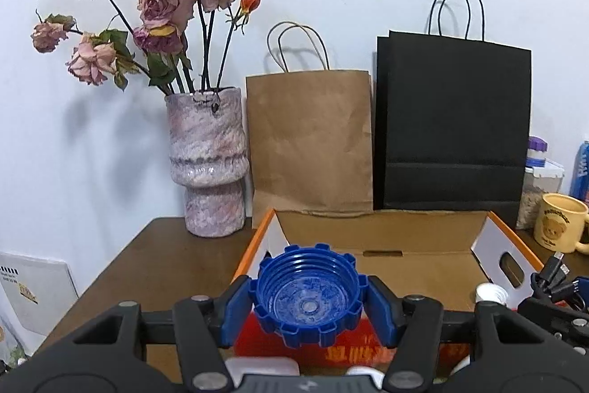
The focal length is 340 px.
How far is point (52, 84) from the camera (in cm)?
55.4
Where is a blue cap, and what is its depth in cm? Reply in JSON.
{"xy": [307, 293], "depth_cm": 14.8}
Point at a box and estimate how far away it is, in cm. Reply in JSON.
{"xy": [436, 254], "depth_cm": 47.3}
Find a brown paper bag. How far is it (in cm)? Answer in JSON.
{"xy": [309, 121], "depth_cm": 52.3}
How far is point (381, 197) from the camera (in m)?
0.52
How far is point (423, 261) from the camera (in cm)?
45.7
